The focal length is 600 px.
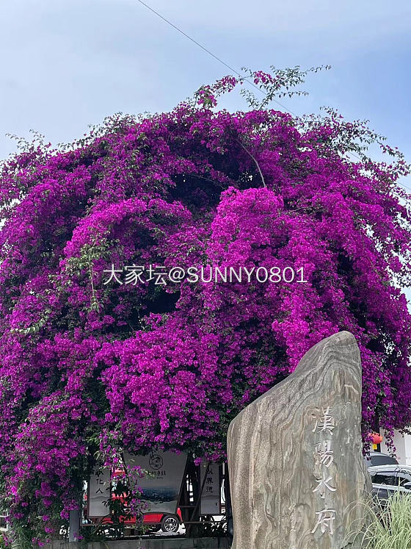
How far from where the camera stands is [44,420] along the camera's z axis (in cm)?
650

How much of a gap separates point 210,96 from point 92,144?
180 centimetres

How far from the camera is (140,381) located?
20.8 feet

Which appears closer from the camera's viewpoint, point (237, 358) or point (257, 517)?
point (257, 517)

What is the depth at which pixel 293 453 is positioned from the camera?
167 inches

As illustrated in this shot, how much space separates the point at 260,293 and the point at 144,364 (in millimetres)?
1661

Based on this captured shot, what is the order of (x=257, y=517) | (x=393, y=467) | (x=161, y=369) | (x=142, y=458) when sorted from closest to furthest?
(x=257, y=517) < (x=161, y=369) < (x=142, y=458) < (x=393, y=467)

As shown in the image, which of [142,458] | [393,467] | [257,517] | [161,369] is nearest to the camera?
[257,517]

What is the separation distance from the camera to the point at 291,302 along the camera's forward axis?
6.50m

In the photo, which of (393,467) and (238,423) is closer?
(238,423)

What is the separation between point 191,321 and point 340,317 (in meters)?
1.75

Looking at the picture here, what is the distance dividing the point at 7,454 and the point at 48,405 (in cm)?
106

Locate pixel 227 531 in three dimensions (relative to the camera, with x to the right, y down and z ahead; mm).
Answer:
(308, 3656, 8477)

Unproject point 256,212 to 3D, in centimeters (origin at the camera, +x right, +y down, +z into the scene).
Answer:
(59, -72, 687)

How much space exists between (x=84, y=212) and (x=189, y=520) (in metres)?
4.51

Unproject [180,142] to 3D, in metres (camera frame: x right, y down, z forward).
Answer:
(-0.34, -1.85, 8.32)

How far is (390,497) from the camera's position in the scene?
4777 millimetres

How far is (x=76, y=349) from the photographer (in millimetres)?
6926

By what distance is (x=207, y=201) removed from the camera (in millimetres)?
8688

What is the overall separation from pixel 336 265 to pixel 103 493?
4.13m

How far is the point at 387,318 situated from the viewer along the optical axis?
296 inches

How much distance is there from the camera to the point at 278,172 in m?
8.22
